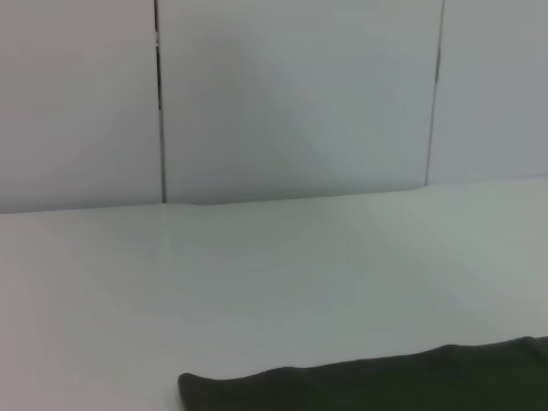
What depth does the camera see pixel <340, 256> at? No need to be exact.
Looks like 70 cm.

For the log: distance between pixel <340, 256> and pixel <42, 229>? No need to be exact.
It's about 36 cm.

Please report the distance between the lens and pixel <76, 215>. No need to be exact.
82 cm, roughly.

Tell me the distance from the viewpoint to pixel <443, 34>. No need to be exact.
That's 91 cm.

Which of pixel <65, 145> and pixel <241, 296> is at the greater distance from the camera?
Pixel <65, 145> lies farther out.

